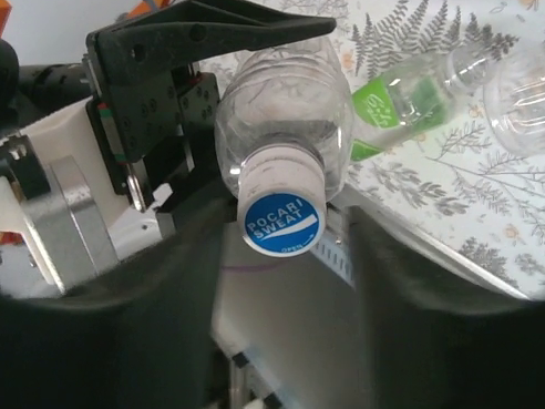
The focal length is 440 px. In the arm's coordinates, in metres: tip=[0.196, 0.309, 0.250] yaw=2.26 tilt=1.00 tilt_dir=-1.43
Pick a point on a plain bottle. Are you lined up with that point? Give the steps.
Plain bottle: at (284, 114)
Where the gripper would land if lowered straight down: (285, 210)
Error right in the image ≈ -0.030 m
Error up in the image ≈ 0.022 m
Image right, in the arm's axes = (cos(yaw), sin(yaw)) = (cos(2.26), sin(2.26)) = (-0.636, 0.772)
Image up, in the arm's axes = (-sin(yaw), cos(yaw)) = (-0.772, -0.636)
Move = error right · image right + error up · image up = -0.030 · (-0.636, 0.772) + 0.022 · (-0.772, -0.636) = (0.002, -0.037) m
Goal = tip + move = (0.196, 0.309) + (0.002, -0.037) = (0.198, 0.272) m
Distance to move = √(0.002² + (-0.037)²) = 0.037 m
Lined up (within 0.02 m)? 0.037 ≥ 0.02, so no
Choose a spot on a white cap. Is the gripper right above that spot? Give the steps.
White cap: at (281, 179)
Where the gripper would land if lowered straight down: (285, 210)
Error right in the image ≈ 0.002 m
Error up in the image ≈ 0.014 m
Image right, in the arm's axes = (cos(yaw), sin(yaw)) = (cos(2.26), sin(2.26)) = (-0.636, 0.772)
Image up, in the arm's axes = (-sin(yaw), cos(yaw)) = (-0.772, -0.636)
Move = error right · image right + error up · image up = 0.002 · (-0.636, 0.772) + 0.014 · (-0.772, -0.636) = (-0.012, -0.007) m
Goal = tip + move = (0.196, 0.309) + (-0.012, -0.007) = (0.184, 0.302) m
Distance to move = √((-0.012)² + (-0.007)²) = 0.014 m
Lined up (within 0.02 m)? 0.014 < 0.02, so yes
